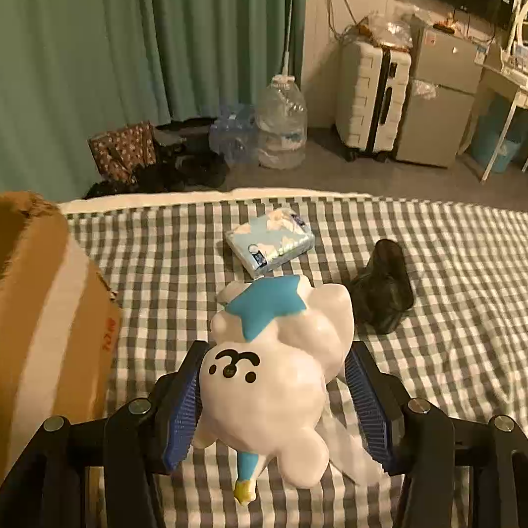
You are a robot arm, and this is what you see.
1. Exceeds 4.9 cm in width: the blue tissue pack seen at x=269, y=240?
yes
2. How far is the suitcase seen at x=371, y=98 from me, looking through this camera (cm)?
around 123.2 cm
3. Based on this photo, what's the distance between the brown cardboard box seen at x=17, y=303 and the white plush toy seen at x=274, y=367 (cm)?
around 13.2 cm
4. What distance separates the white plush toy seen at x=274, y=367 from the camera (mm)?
around 85 mm
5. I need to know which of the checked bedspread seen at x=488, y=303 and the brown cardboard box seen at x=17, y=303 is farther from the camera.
the checked bedspread
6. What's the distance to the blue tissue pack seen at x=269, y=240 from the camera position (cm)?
around 28.0 cm
